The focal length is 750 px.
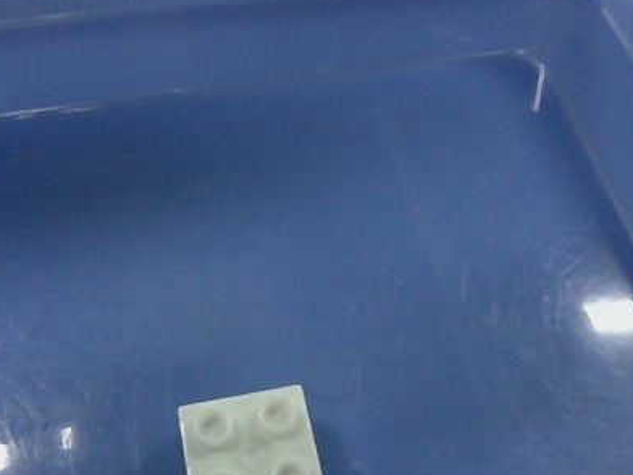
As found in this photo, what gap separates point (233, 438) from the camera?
18.0 cm

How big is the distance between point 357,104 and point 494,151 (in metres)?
0.051

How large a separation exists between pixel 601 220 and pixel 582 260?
1.8cm

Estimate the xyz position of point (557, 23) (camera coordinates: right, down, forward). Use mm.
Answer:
(87, -77, 278)

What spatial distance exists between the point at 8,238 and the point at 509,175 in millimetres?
164

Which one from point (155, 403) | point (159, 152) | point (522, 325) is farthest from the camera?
point (159, 152)

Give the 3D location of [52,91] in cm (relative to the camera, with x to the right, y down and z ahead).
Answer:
(-9.0, -5.0, 25.5)

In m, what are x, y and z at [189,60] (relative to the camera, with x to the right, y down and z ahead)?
(-0.044, -0.061, 0.261)

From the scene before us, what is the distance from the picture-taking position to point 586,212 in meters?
0.250

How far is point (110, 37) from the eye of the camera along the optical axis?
24.8 centimetres

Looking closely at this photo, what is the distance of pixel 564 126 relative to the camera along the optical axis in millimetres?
270

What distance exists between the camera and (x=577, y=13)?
0.272m

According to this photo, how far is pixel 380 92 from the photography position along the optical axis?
274 mm

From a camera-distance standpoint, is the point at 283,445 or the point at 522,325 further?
the point at 522,325

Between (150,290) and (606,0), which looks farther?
(606,0)

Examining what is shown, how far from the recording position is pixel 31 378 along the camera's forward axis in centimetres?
20.5

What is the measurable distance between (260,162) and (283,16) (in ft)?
0.166

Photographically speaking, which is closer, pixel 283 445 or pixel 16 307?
pixel 283 445

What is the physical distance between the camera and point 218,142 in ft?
0.839

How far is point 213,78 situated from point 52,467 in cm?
14.3

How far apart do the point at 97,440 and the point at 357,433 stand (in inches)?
2.77

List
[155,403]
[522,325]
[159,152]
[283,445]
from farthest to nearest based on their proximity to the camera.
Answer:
[159,152], [522,325], [155,403], [283,445]

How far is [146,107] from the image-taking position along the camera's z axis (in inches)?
10.33
